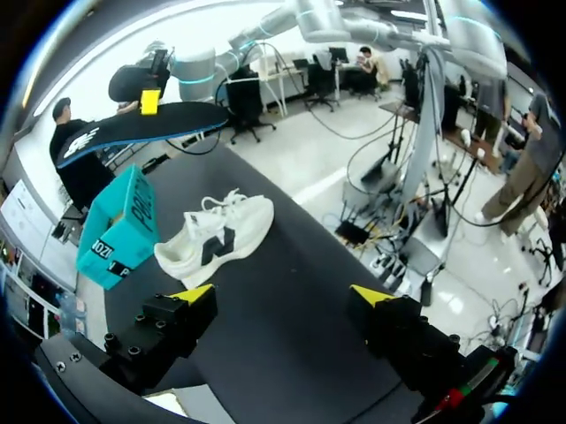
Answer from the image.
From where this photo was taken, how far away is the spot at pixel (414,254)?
Approx. 82.9 cm.
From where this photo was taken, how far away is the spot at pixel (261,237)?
Approx. 40.7 cm.
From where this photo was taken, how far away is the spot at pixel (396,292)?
Approx. 79.4 cm.
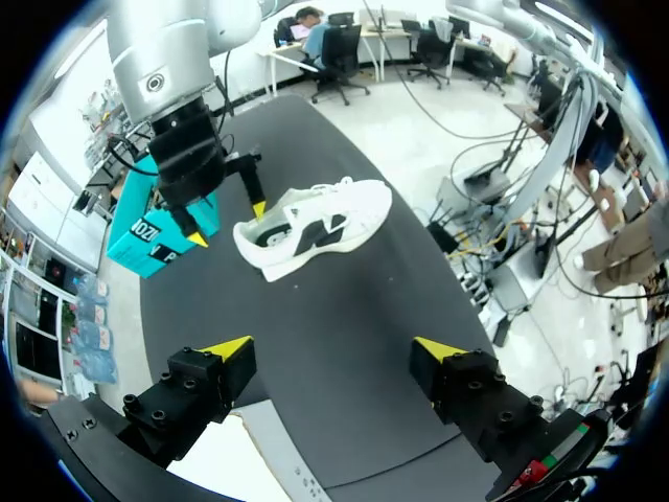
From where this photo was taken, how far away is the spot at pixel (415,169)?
Approx. 146.9 cm.
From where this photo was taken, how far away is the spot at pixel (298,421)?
Approx. 28.7 cm.
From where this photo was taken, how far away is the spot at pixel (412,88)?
Approx. 210.0 cm.
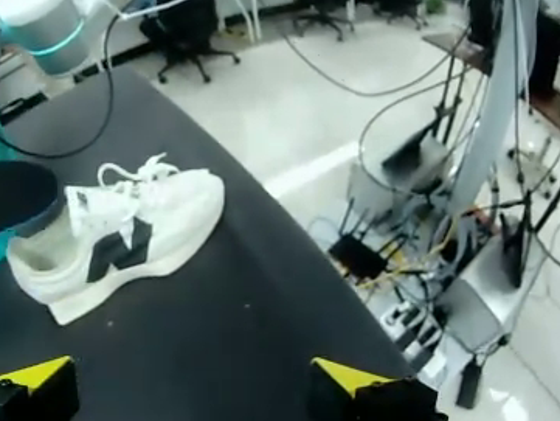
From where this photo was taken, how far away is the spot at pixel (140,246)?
Approx. 34.8 cm.
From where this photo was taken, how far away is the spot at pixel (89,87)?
Approx. 79.1 cm.
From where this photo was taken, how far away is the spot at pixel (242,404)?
Approx. 28.3 cm.
